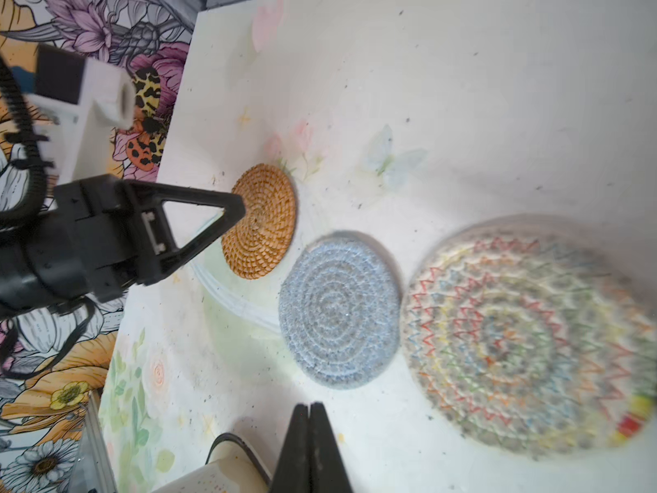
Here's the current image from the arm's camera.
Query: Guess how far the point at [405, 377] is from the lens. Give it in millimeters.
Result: 174 mm, roughly.
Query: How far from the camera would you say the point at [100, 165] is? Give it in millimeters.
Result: That's 184 mm.
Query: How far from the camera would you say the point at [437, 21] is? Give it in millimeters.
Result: I'd say 194 mm.
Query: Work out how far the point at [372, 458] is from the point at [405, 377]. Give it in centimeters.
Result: About 5.7 cm, straight-line.
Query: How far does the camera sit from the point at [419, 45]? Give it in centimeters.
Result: The camera is 20.0 cm from the point at [419, 45].
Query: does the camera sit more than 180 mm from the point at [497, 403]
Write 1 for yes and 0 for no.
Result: 0
